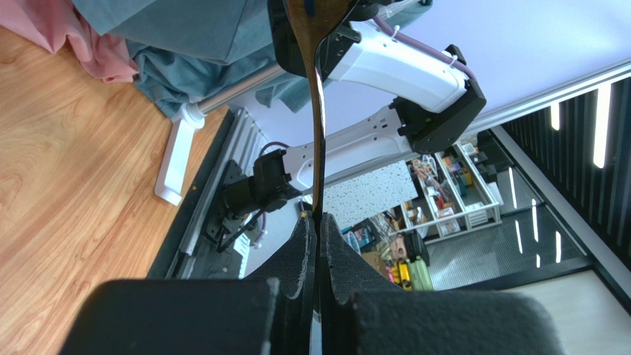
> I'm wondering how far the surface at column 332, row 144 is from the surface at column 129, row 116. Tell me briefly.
roughly 29.5 centimetres
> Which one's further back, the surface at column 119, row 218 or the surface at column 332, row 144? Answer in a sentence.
The surface at column 332, row 144, it's more distant.
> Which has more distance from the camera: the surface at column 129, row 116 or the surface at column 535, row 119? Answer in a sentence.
The surface at column 535, row 119 is more distant.
